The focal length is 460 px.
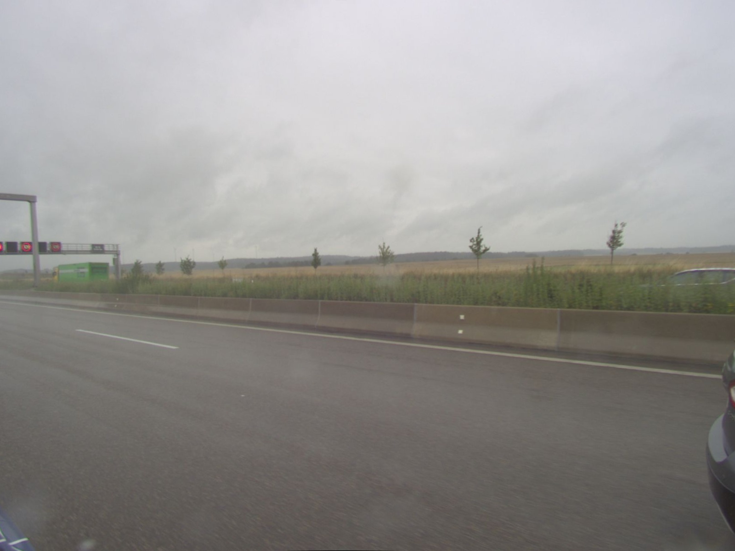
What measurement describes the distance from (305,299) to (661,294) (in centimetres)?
962

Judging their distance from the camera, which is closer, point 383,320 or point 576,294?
point 576,294

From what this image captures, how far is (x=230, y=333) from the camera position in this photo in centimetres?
1338

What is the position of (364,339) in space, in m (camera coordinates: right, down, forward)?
(-0.12, 1.73, 12.70)

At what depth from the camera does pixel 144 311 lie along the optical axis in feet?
69.0

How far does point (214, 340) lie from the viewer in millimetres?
11563

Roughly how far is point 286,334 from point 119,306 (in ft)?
49.0

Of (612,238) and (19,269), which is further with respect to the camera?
(19,269)

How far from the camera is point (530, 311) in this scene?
1009cm

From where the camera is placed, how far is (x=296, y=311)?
14.7m

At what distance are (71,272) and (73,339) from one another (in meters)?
63.1

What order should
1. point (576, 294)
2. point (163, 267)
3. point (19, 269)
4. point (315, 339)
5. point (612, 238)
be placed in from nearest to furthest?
point (576, 294), point (315, 339), point (612, 238), point (19, 269), point (163, 267)

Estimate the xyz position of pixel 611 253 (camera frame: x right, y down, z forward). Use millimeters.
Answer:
(16453, -1480, 31873)

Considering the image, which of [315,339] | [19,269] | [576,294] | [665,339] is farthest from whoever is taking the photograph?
[19,269]

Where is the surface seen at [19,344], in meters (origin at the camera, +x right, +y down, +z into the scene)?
(-8.06, 1.56, 10.22)

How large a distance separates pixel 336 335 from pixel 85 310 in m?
20.3

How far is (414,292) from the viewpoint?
494 inches

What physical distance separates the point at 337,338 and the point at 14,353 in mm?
7239

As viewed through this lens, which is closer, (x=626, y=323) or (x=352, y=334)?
(x=626, y=323)

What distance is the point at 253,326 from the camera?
15.9m

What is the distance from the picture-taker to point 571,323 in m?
9.52

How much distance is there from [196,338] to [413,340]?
18.8 ft

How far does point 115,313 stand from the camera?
930 inches
